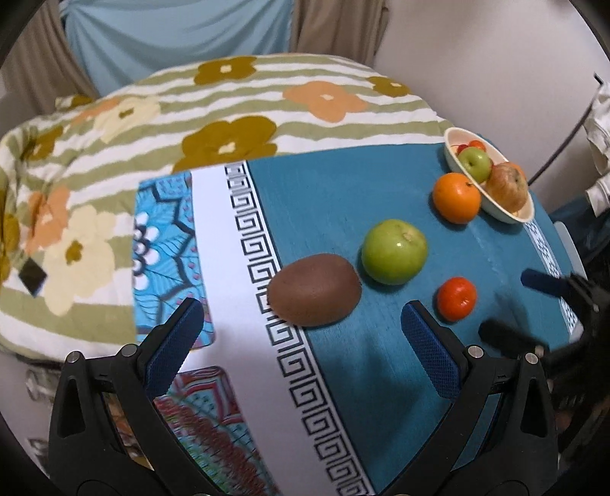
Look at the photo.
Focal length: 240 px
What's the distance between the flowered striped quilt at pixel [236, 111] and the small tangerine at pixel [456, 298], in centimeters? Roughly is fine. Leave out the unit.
68
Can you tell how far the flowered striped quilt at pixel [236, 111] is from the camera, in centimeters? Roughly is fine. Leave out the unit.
60
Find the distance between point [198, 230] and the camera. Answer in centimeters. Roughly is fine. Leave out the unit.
19
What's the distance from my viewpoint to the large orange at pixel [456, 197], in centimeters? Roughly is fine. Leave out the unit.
20
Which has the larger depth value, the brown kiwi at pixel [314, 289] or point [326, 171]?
point [326, 171]
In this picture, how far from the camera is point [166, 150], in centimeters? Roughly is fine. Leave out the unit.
51
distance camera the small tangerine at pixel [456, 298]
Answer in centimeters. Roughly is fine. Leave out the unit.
16
